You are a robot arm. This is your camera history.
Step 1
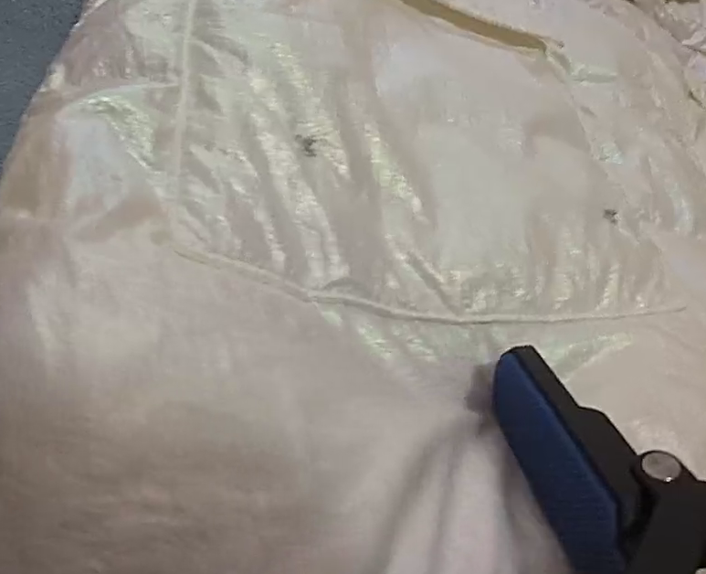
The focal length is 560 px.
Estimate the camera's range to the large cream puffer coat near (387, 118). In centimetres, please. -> 15.9 cm.
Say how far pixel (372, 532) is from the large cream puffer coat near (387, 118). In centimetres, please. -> 11.4 cm.
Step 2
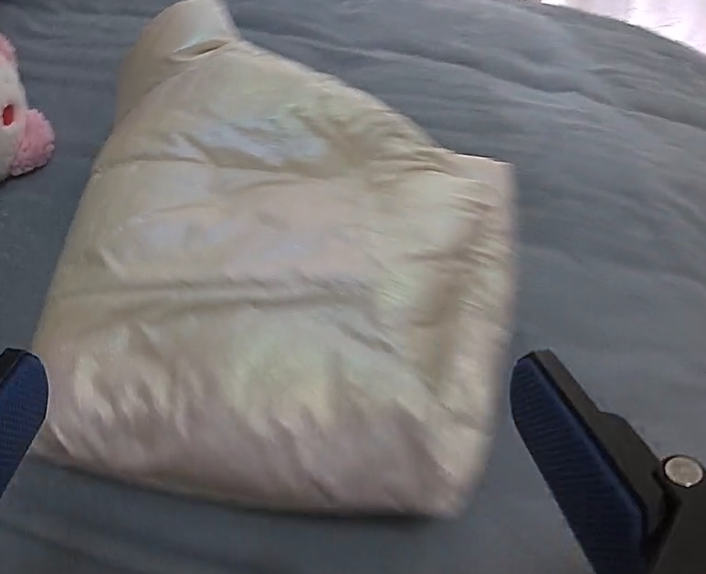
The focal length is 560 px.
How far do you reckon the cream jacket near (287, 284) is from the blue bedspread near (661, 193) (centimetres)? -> 63.4 cm.
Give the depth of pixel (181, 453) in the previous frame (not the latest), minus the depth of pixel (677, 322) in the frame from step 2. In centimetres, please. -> -47.5 cm.
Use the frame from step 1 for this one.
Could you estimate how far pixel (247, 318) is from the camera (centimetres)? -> 10.6 cm.
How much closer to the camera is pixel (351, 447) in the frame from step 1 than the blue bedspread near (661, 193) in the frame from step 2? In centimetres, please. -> 62.4 cm.
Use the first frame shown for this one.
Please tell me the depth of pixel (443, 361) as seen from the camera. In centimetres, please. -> 12.9 cm.
